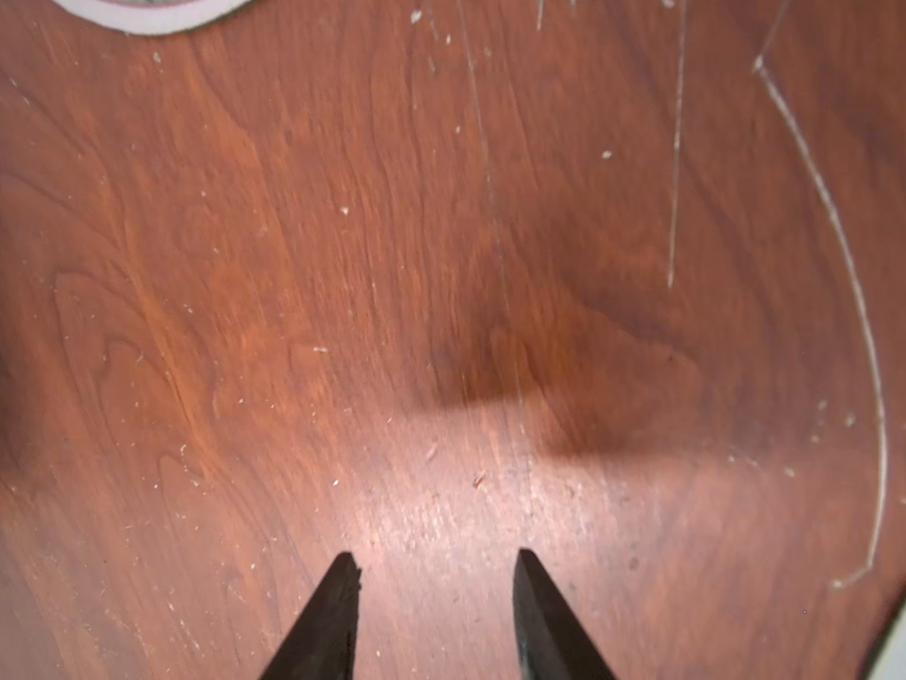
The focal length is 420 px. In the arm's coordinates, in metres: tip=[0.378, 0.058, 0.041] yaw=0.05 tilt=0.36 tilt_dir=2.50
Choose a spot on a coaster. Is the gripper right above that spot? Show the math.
Coaster: pixel (133, 2)
Where the gripper would land: (471, 499)
Gap right in the image ≈ -0.099 m
Gap up in the image ≈ 0.130 m
Image right, in the arm's axes = (cos(yaw), sin(yaw)) = (cos(0.05), sin(0.05)) = (0.999, 0.050)
Image up, in the arm's axes = (-sin(yaw), cos(yaw)) = (-0.050, 0.999)
Move = gap right · image right + gap up · image up = -0.099 · (0.999, 0.050) + 0.130 · (-0.050, 0.999) = (-0.105, 0.125) m
New position = tip + move = (0.378, 0.058) + (-0.105, 0.125) = (0.273, 0.183) m
Distance to move = √((-0.105)² + 0.125²) = 0.163 m
Lined up (within 0.02 m)? 0.163 ≥ 0.02, so no
